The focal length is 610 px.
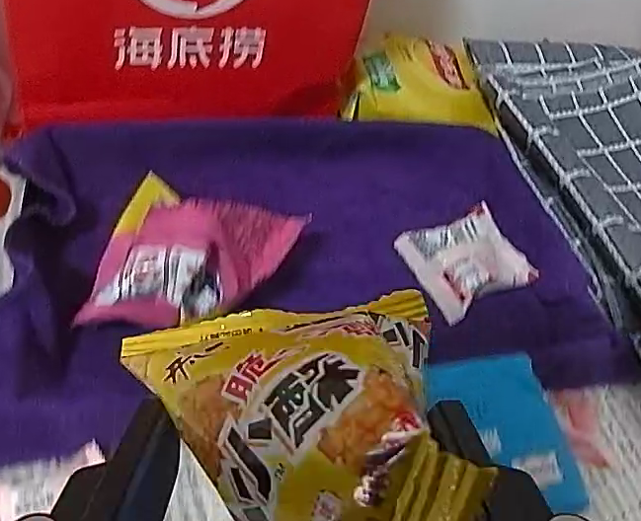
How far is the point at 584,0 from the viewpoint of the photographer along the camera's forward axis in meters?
0.57

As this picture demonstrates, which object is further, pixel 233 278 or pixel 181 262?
pixel 233 278

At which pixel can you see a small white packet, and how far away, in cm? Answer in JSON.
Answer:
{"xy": [462, 255], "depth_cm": 37.2}

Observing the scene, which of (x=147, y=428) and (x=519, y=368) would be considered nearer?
(x=147, y=428)

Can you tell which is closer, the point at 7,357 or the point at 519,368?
the point at 7,357

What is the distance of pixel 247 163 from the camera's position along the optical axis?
41.1 cm

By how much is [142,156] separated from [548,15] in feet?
1.47

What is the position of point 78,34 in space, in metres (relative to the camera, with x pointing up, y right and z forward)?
(0.137, -0.145, 0.328)

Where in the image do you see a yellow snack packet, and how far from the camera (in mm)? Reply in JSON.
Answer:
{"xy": [320, 462], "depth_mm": 79}

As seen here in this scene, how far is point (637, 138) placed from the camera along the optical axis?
50.1 centimetres

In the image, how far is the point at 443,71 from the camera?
48.5cm

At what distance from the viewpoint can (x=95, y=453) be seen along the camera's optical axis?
25.6 cm

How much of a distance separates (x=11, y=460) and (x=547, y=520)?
0.25 meters

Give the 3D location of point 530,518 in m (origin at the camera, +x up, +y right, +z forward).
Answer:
(-0.037, 0.031, 0.079)

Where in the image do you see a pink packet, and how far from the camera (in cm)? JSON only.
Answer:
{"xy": [182, 255], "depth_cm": 28.1}

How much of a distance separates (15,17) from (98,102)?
0.274 feet

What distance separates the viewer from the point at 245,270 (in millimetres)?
313

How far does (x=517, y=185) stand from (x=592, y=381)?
148 millimetres

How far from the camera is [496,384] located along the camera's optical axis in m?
0.27

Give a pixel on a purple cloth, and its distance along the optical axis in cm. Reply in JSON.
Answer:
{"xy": [310, 186], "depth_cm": 41.7}

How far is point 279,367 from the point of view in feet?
0.31
